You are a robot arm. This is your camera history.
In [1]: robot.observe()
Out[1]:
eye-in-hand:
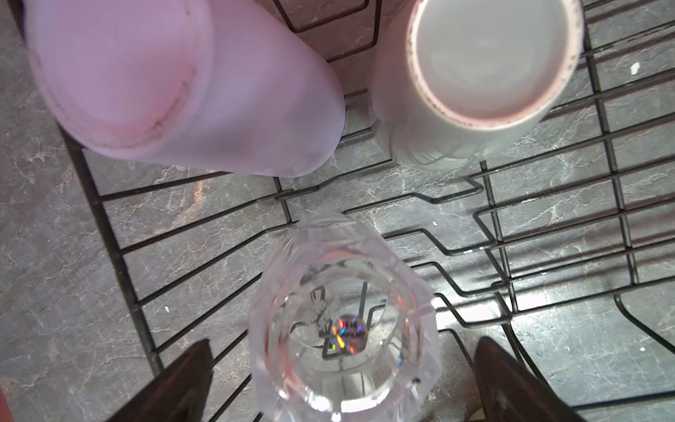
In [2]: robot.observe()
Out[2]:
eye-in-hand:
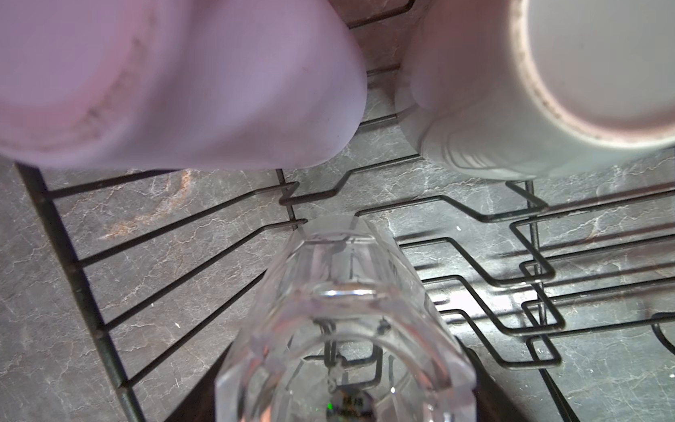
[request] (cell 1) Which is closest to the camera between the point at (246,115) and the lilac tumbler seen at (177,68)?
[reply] The lilac tumbler seen at (177,68).
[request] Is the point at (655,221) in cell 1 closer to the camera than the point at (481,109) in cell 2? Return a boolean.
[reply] False
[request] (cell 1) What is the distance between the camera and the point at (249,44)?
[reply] 8.4cm.
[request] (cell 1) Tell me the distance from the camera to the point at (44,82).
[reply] 7.8cm.
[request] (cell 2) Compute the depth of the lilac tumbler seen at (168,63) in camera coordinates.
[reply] 4.0cm.
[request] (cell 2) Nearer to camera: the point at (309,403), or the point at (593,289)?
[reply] The point at (309,403).
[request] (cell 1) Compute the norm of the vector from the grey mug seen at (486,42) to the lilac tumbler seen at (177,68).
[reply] 9.2cm.
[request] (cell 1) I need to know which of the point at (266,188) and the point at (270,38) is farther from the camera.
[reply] The point at (266,188).
